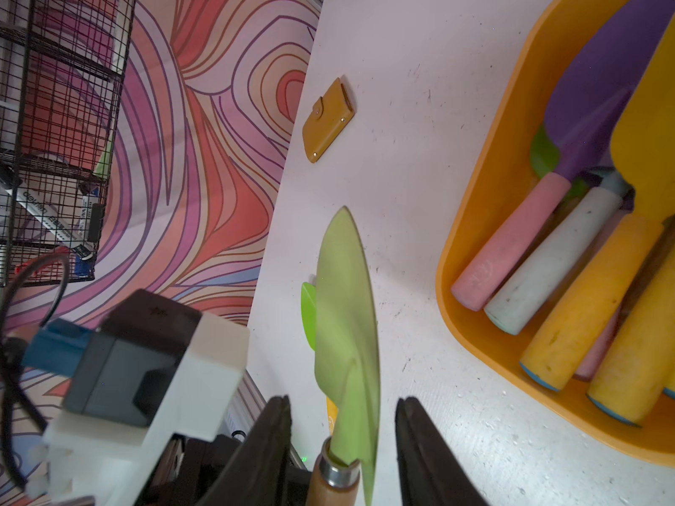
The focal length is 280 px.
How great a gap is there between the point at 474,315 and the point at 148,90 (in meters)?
0.57

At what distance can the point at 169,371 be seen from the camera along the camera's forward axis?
9.9 cm

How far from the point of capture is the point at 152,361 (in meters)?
0.10

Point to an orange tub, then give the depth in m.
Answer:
(496,175), 0.217 m

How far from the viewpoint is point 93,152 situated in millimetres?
434

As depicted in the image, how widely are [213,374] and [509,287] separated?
18.6cm

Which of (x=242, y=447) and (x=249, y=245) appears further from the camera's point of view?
(x=249, y=245)

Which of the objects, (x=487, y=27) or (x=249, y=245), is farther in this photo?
(x=249, y=245)

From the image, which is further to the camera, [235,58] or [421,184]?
[235,58]

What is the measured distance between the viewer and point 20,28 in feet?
1.17

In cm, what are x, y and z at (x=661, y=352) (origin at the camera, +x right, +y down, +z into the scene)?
(16.9, 4.8, 14.1)

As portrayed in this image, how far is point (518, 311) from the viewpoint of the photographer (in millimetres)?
186

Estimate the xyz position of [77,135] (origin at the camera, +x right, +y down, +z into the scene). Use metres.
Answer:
(-0.374, -0.159, 0.424)

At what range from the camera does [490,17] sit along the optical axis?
0.940 ft

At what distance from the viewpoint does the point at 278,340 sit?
51.4cm

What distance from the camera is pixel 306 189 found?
19.89 inches

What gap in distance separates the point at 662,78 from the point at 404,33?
0.31 m

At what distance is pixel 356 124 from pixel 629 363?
15.32 inches
